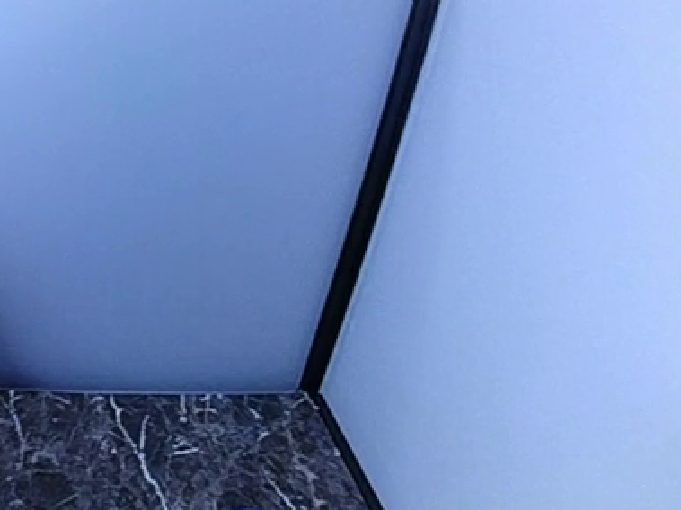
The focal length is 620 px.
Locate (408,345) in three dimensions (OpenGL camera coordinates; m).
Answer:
(0.100, -0.131, -0.887)

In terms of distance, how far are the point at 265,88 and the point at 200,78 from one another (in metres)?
0.095

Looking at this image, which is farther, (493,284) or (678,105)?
(493,284)

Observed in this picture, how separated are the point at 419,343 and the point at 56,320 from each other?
0.548m

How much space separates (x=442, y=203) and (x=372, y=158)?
0.562 ft

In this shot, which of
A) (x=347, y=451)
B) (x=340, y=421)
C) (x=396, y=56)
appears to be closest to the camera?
(x=396, y=56)

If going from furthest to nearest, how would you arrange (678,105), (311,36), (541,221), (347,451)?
(347,451)
(311,36)
(541,221)
(678,105)

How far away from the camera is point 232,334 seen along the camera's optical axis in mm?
1024

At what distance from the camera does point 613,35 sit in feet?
1.873

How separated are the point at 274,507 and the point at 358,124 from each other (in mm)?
578

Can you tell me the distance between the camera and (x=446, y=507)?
770mm

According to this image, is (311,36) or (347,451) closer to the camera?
(311,36)

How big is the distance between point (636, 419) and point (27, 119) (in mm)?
790

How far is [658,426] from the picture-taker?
19.94 inches

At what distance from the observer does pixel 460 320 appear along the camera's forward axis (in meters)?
0.783

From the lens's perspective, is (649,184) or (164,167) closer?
(649,184)

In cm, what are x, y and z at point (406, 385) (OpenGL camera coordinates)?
(9.8, -18.9, -88.1)

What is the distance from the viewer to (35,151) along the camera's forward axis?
29.26 inches

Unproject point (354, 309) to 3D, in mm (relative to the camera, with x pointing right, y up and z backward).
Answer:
(24, -92, -1032)

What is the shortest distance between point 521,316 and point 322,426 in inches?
17.99

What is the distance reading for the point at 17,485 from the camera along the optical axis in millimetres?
697

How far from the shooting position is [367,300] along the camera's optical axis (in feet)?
3.269

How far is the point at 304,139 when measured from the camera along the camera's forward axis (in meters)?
0.903
